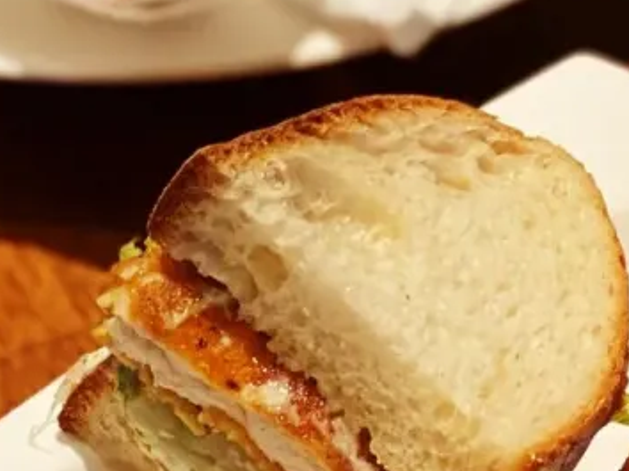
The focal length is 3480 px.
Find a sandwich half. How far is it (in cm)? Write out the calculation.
Location: (363, 322)
Opposite edges: (68, 395), (622, 258)
Apparent span = sqrt((622 - 68)^2 + (395 - 258)^2) = 571 px
Real span ≈ 9.5 cm
Distance = focal length * real span / apparent span = 3480 * 9.5 / 571 = 57.9 cm
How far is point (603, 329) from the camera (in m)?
0.586
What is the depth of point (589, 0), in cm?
79.1
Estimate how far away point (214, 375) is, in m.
0.578
